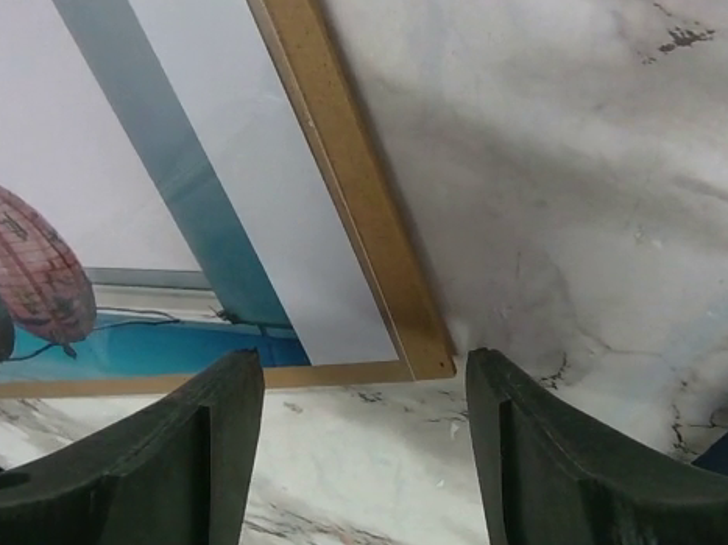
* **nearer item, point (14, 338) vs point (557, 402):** point (557, 402)
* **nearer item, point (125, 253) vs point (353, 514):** point (125, 253)
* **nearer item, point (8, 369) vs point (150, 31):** point (150, 31)
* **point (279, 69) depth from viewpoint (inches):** 4.9
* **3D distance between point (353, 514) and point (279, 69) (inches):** 6.1
